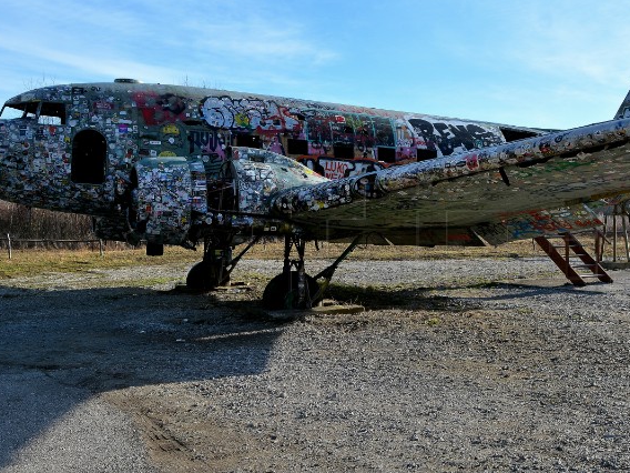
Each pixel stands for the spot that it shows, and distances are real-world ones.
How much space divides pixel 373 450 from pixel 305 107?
8.43 m

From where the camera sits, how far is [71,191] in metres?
10.8

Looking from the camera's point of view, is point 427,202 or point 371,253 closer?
point 427,202

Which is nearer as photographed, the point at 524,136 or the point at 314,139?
the point at 314,139

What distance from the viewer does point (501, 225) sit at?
11524 millimetres

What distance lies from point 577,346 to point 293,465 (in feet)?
17.1

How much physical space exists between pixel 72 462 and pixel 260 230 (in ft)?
19.7

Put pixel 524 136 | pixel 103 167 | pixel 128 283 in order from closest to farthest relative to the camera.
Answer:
1. pixel 103 167
2. pixel 524 136
3. pixel 128 283

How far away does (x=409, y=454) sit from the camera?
441 centimetres

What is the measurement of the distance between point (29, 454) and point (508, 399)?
401 cm

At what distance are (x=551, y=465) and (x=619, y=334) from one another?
5468mm

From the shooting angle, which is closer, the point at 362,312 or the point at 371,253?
the point at 362,312

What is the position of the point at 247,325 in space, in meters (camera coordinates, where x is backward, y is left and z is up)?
(-10.11, 1.06, -1.42)

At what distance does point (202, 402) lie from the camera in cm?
587

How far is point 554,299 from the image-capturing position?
12.8 meters

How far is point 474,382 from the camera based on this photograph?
21.1 ft

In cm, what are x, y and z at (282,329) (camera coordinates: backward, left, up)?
(-966, 49, -142)

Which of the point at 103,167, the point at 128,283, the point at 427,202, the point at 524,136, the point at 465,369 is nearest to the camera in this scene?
the point at 465,369

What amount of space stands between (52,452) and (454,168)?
5087 mm

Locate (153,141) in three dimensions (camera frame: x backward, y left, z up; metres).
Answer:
(-10.90, 2.73, 1.61)

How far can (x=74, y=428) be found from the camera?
16.8 feet

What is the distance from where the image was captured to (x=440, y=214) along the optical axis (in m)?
10.0

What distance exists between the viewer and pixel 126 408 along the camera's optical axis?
5.69 meters
